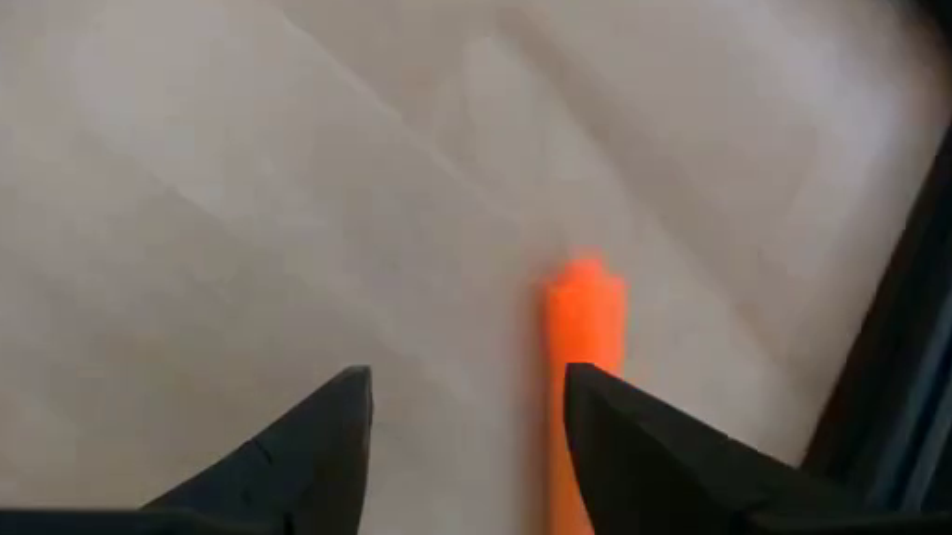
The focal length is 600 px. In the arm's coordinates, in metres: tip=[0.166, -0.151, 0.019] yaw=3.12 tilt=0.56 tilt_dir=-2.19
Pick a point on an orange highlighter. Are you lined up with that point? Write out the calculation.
Orange highlighter: pixel (584, 310)
Spot straight below the gripper: (414, 376)
Error right in the image ~ 0.042 m
Error up in the image ~ 0.015 m
Image right, in the arm's axes = (cos(yaw), sin(yaw)) = (cos(3.12), sin(3.12)) = (-1.000, 0.022)
Image up, in the arm's axes = (-sin(yaw), cos(yaw)) = (-0.022, -1.000)
Move = error right * image right + error up * image up = 0.042 * (-1.000, 0.022) + 0.015 * (-0.022, -1.000) = (-0.042, -0.014) m
Goal = tip + move = (0.166, -0.151) + (-0.042, -0.014) = (0.124, -0.165) m
Distance to move = sqrt((-0.042)**2 + (-0.014)**2) = 0.044 m
Lined up (within 0.02 m)? 0.044 >= 0.02, so no
